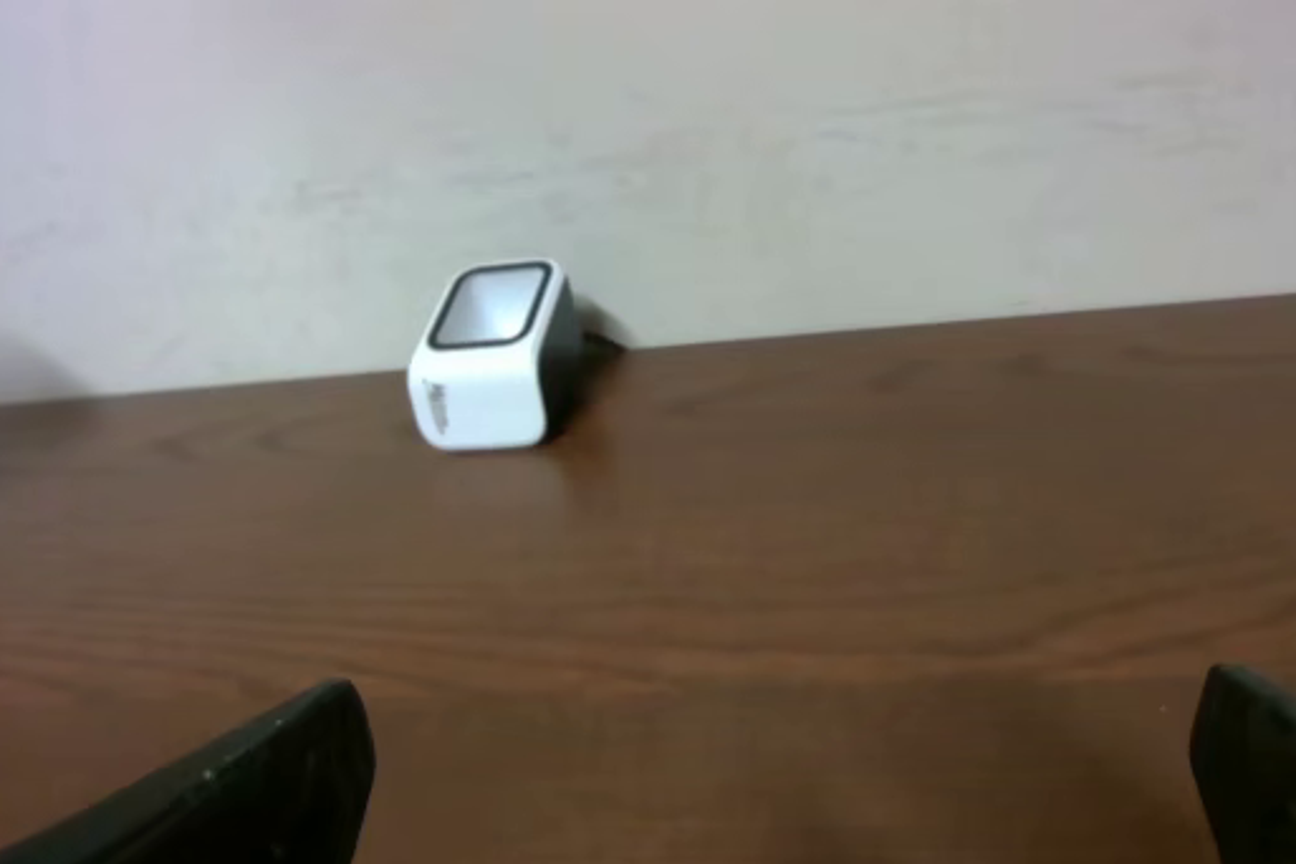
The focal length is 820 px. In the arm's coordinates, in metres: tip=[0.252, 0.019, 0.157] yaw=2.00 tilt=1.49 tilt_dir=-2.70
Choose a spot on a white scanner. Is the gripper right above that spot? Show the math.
White scanner: pixel (493, 354)
Where the gripper would land: below the image
Offset right in the image ≈ -0.181 m
Offset up in the image ≈ 0.390 m
Image right, in the arm's axes = (cos(yaw), sin(yaw)) = (cos(2.00), sin(2.00)) = (-0.416, 0.909)
Image up, in the arm's axes = (-sin(yaw), cos(yaw)) = (-0.909, -0.416)
Move = offset right · image right + offset up · image up = -0.181 · (-0.416, 0.909) + 0.390 · (-0.909, -0.416) = (-0.279, -0.327) m
Goal = tip + move = (0.252, 0.019) + (-0.279, -0.327) = (-0.027, -0.308) m
Length of the move = √((-0.279)² + (-0.327)²) = 0.430 m
Lined up (within 0.02 m)? 0.430 ≥ 0.02, so no
